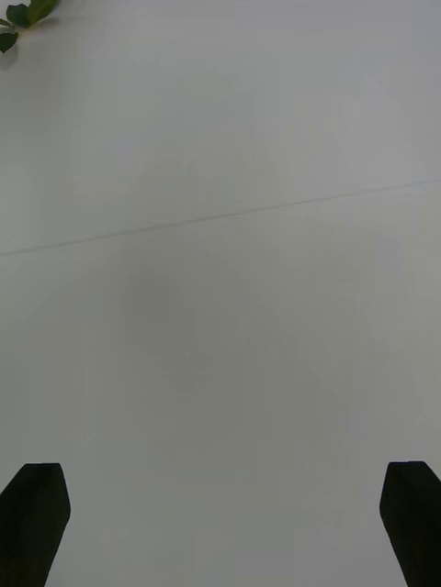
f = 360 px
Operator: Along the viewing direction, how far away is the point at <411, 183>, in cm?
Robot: 35.9 centimetres.
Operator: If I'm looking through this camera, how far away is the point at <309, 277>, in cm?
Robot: 34.1 centimetres.
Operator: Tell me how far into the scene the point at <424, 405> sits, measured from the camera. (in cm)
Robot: 29.8 centimetres.
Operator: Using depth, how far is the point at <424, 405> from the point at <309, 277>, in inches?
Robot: 5.7 inches.
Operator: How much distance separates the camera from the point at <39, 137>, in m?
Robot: 0.424 metres.
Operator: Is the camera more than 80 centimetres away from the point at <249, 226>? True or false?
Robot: False.
